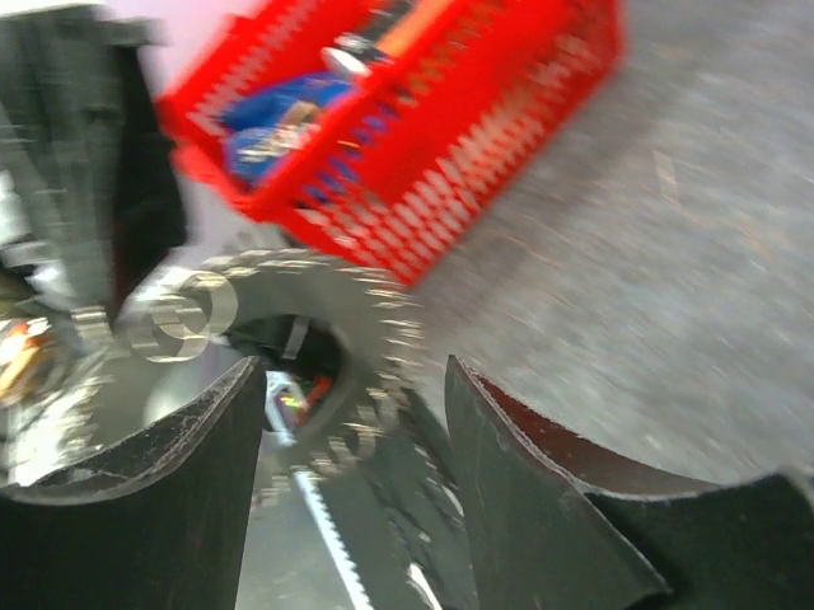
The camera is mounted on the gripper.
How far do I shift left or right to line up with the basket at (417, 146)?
I'd say 5.6cm to the right.
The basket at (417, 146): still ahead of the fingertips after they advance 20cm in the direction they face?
Yes
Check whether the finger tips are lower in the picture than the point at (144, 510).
No.
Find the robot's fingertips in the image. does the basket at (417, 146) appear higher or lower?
In the image, the basket at (417, 146) appears higher than the robot's fingertips.
